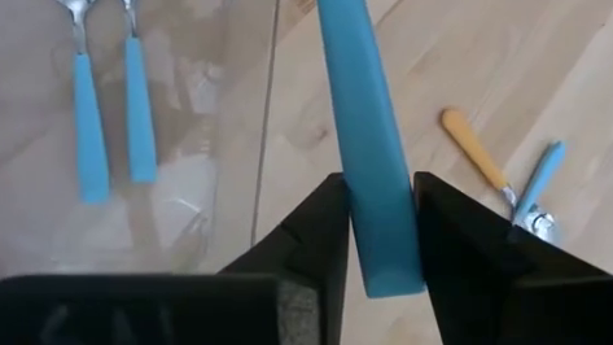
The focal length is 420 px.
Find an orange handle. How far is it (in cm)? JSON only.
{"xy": [454, 119], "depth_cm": 37.5}
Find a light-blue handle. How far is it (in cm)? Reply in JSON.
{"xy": [376, 171], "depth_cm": 9.3}
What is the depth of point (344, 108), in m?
0.10
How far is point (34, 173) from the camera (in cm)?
24.5
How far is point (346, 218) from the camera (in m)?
0.09
